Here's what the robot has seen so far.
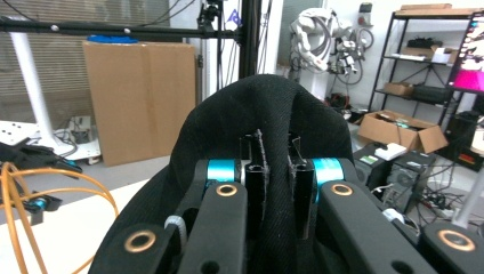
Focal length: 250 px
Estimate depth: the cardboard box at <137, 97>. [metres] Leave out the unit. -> 1.83
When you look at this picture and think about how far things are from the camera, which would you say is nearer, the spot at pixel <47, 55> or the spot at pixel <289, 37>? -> spot at pixel <47, 55>
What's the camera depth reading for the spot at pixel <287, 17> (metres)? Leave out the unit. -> 2.97
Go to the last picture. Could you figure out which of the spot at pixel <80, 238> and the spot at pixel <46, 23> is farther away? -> spot at pixel <46, 23>
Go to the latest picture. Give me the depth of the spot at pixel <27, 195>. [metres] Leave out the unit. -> 0.35
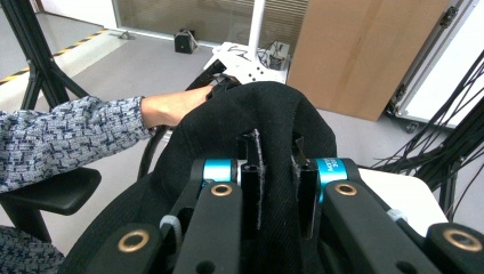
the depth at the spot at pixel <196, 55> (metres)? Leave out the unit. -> 2.55
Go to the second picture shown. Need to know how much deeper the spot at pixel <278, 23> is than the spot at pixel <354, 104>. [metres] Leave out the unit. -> 0.42
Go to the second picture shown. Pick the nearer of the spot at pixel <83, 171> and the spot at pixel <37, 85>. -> spot at pixel <83, 171>
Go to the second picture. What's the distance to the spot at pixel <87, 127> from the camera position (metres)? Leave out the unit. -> 0.36
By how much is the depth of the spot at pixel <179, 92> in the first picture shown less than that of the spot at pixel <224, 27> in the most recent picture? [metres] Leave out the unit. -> 0.57
